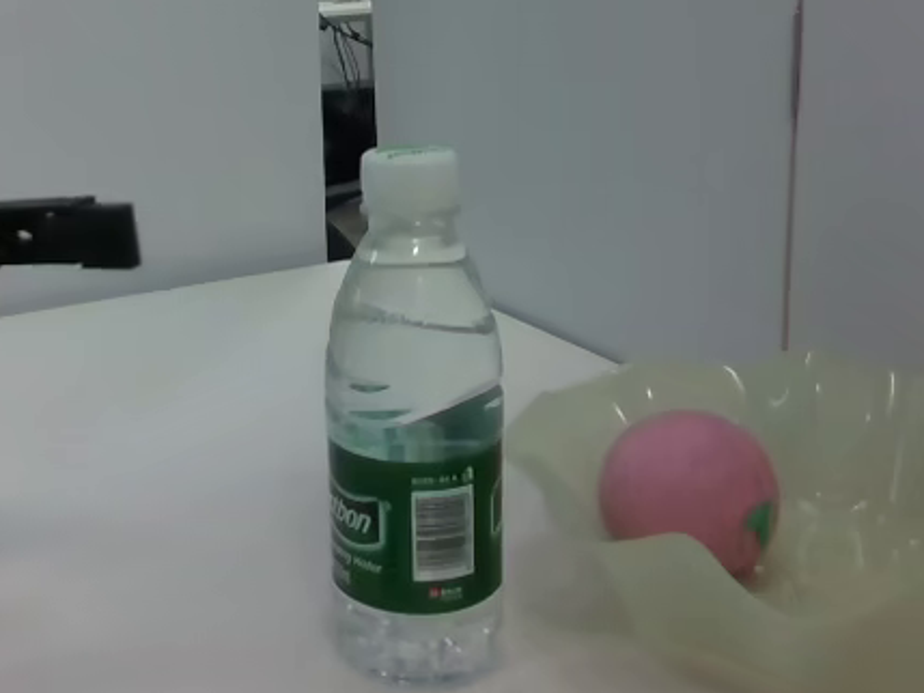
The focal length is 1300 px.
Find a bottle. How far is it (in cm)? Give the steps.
Location: (414, 425)
Edge pixels: (326, 416), (502, 416)
Size in the image = 502 − 326 = 176 px
Physical size ≈ 5.7 cm
Depth = focal length × physical size / size in the image = 1300 × 5.7 / 176 = 42.1 cm
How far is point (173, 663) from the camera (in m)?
0.46
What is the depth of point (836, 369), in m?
0.55
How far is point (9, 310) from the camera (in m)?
0.87
